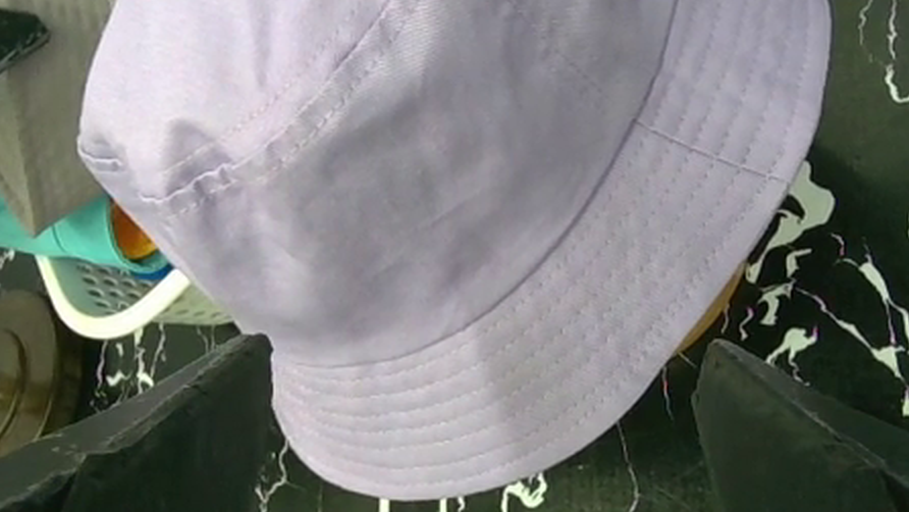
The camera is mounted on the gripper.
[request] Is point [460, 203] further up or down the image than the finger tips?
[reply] In the image, point [460, 203] appears further up.
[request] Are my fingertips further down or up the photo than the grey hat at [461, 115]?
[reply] In the photo, the fingertips appear further down.
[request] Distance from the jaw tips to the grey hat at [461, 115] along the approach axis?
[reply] 7 cm ahead.
